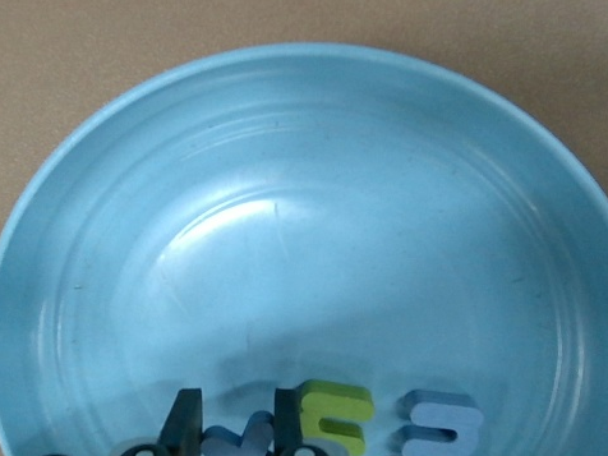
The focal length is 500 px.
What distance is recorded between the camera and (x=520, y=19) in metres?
0.15

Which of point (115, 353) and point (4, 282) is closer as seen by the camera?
point (4, 282)

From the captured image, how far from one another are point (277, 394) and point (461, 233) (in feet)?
0.25

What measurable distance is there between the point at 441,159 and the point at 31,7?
13.5 centimetres

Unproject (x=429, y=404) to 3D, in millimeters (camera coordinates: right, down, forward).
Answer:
(41, 57, 161)

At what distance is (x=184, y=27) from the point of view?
0.497 ft

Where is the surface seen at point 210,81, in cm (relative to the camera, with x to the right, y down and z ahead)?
(-2.6, -4.0, 13.4)

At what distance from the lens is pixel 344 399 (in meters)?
0.16

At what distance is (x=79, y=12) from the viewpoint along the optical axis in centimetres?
15.1

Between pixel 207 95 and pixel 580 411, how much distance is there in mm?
146

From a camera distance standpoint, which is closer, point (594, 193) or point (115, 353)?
point (594, 193)

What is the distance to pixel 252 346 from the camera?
166mm

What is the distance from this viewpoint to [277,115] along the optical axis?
5.74 inches

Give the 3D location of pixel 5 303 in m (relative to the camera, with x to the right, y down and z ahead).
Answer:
(-0.093, 0.023, 0.146)

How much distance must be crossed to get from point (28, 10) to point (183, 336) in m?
0.12

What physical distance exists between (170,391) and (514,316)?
11.7 cm

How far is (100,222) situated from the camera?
0.15 m

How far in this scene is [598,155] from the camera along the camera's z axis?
156 millimetres

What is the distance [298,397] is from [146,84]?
0.355 ft

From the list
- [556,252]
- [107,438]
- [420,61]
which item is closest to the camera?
[420,61]

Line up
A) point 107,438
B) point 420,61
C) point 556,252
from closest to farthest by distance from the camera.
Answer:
point 420,61 < point 556,252 < point 107,438

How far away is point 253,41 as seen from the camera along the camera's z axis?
15.2 centimetres

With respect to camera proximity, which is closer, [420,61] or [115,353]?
[420,61]
